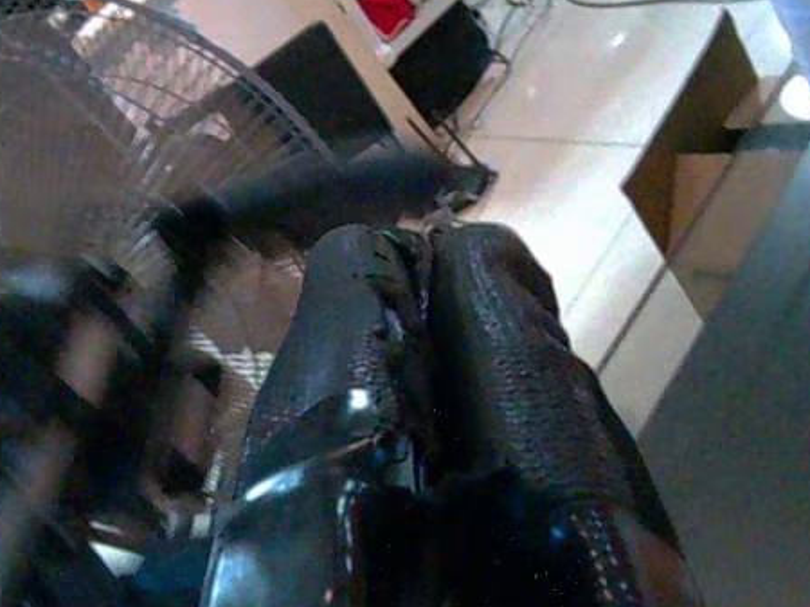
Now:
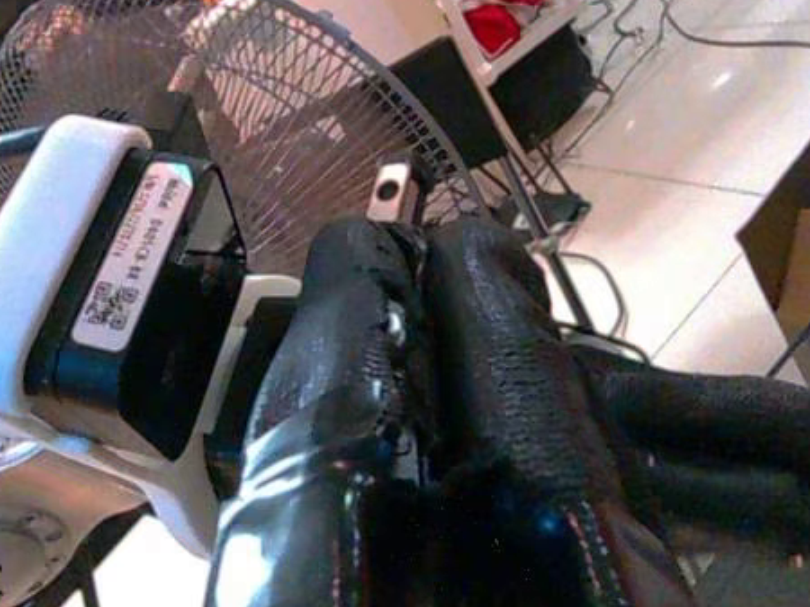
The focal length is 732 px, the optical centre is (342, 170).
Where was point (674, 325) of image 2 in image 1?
[581, 279]
